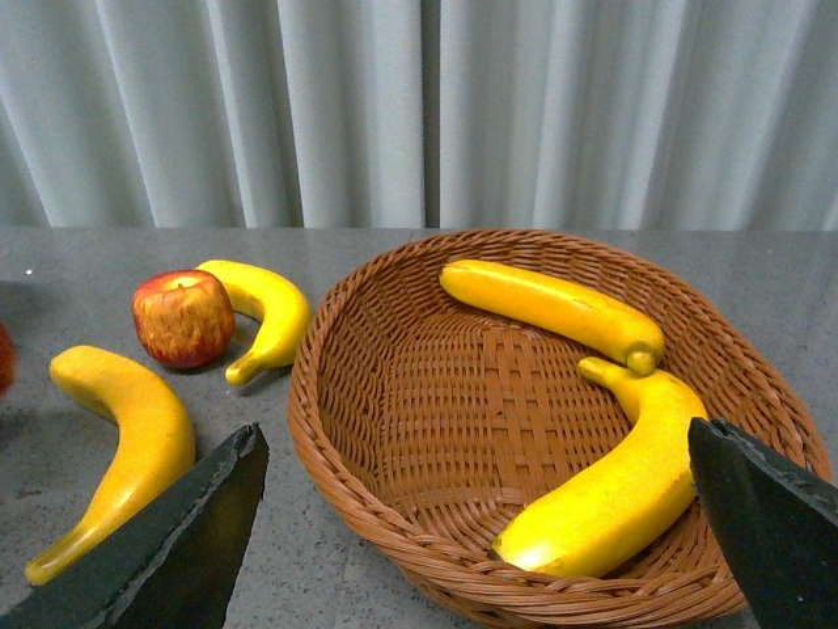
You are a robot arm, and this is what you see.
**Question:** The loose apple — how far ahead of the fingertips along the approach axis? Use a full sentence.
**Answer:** In the pointing direction, the distance still to close between the jaws and the loose apple is 24.1 cm.

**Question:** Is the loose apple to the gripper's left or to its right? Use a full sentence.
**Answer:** To bring the tool in line with the loose apple, nudge it left.

